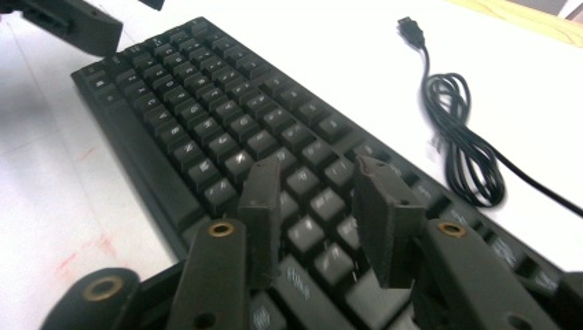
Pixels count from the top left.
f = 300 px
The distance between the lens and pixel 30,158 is 0.206 meters.
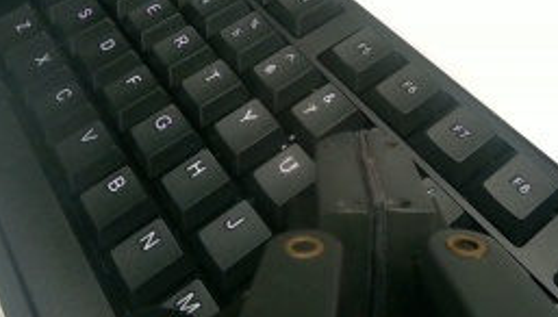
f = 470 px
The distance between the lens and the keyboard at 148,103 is 0.137 meters.
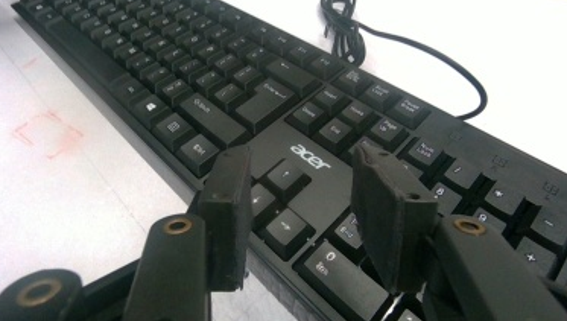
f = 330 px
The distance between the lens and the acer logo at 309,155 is 0.169 meters.
